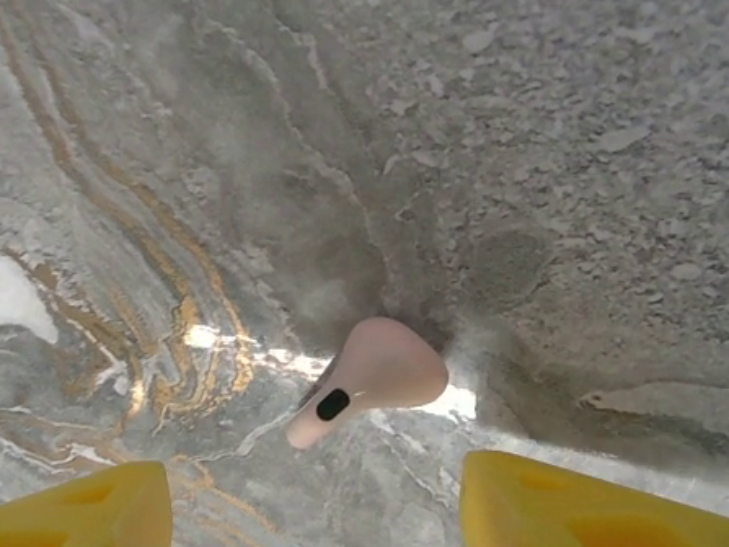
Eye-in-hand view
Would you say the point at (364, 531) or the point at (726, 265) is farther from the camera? point at (364, 531)
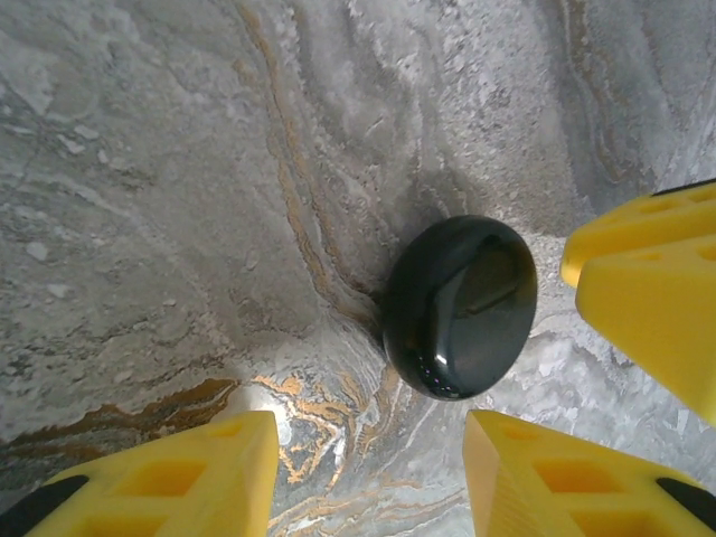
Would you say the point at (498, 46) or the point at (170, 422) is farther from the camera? point at (498, 46)
